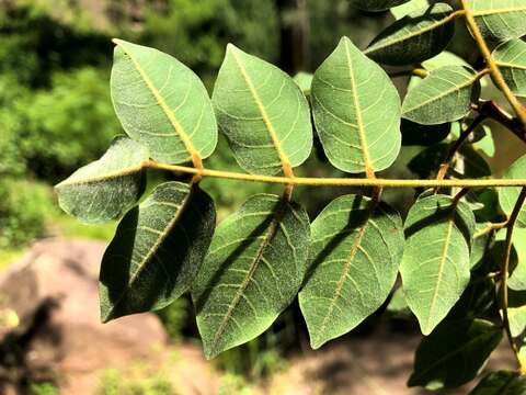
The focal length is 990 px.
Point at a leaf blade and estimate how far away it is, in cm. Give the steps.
Pixel: (156, 250)
Endpoints: (105, 320), (199, 190)
Size in the image = √((199 - 105)² + (320 - 190)²) = 160 px
Actual size ≈ 4.6 cm
Depth = focal length · actual size / size in the image = 990 · 4.6 / 160 = 28.5 cm
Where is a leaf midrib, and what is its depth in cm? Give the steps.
Pixel: (263, 113)
Endpoints: (231, 48), (288, 168)
Size in the image = √((288 - 231)² + (168 - 48)²) = 133 px
Actual size ≈ 4.0 cm
Depth = focal length · actual size / size in the image = 990 · 4.0 / 133 = 29.8 cm
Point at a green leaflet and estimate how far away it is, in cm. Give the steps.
Pixel: (251, 271)
Endpoints: (207, 357), (286, 203)
Size in the image = √((286 - 207)² + (357 - 203)²) = 173 px
Actual size ≈ 5.1 cm
Depth = focal length · actual size / size in the image = 990 · 5.1 / 173 = 29.2 cm
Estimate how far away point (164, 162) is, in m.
0.29
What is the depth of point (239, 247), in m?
0.29
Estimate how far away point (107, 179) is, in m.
0.28
